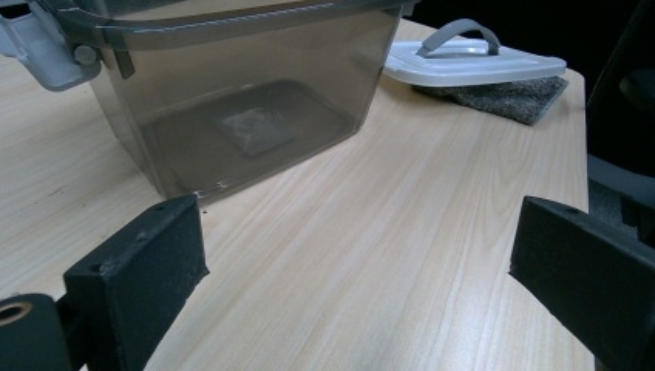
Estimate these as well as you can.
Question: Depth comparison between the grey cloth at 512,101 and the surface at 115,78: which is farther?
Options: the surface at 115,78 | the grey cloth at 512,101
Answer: the grey cloth at 512,101

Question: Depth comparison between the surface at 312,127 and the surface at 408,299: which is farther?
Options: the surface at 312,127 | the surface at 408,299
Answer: the surface at 312,127

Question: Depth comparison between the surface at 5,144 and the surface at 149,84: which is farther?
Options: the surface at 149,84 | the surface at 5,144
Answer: the surface at 5,144

